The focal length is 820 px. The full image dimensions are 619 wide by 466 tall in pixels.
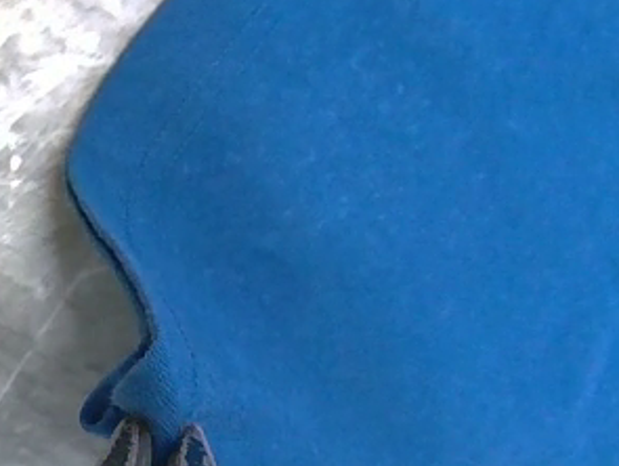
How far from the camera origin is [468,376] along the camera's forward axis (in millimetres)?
278

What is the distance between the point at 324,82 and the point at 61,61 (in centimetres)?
7.2

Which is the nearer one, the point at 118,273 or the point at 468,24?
the point at 118,273

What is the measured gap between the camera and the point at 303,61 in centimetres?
22.2

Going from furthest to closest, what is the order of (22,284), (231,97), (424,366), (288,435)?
(424,366)
(288,435)
(231,97)
(22,284)

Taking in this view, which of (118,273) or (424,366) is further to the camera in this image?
(424,366)

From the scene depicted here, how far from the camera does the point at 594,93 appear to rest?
28.8cm

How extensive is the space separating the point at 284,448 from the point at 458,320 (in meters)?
0.072

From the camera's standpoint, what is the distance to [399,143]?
245mm

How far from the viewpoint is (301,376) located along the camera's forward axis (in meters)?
0.239

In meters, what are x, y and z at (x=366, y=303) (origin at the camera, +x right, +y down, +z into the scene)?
(0.016, 0.021, 0.248)

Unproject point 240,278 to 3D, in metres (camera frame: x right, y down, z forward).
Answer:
(-0.019, 0.012, 0.222)

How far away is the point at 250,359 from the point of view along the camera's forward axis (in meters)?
0.228

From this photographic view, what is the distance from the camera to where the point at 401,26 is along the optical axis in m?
0.239

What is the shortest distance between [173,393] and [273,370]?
0.283 ft

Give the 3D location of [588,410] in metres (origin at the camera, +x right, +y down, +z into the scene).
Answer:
(0.105, 0.068, 0.319)

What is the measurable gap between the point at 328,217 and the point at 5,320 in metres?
0.094

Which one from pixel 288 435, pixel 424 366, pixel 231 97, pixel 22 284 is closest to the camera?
pixel 22 284

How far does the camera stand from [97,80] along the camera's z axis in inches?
7.52

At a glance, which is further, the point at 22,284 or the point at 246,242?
the point at 246,242

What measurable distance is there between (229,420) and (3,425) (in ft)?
0.212

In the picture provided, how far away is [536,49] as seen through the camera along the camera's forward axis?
26.9 cm

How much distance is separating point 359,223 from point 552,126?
0.260 ft
